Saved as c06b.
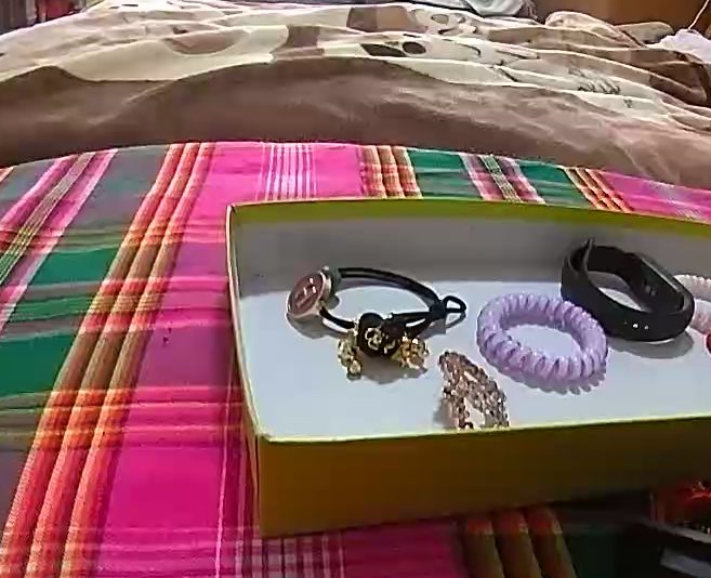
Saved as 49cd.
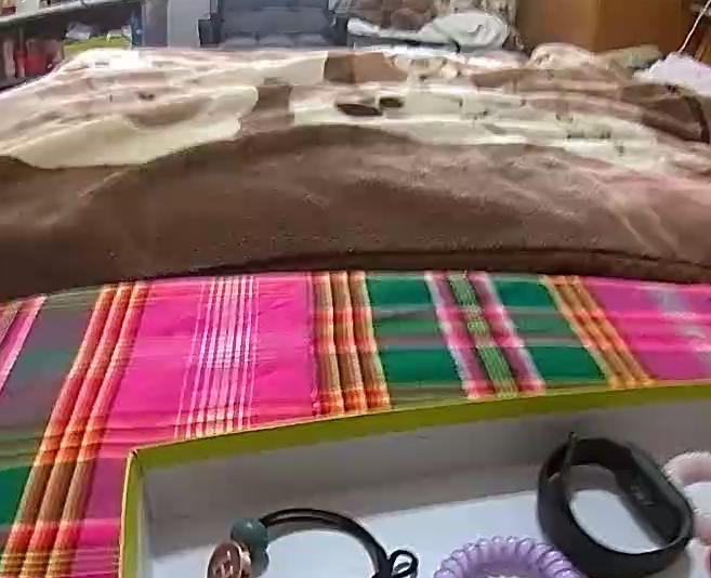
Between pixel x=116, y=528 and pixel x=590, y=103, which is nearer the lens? pixel x=116, y=528
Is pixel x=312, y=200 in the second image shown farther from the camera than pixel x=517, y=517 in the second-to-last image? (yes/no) yes
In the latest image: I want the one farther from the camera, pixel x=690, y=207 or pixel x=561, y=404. pixel x=690, y=207
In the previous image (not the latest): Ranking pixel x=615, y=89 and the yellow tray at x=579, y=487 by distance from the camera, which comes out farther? pixel x=615, y=89
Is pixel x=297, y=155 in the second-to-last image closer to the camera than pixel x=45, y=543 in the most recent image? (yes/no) no
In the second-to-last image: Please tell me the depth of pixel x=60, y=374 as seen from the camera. 22.4 cm
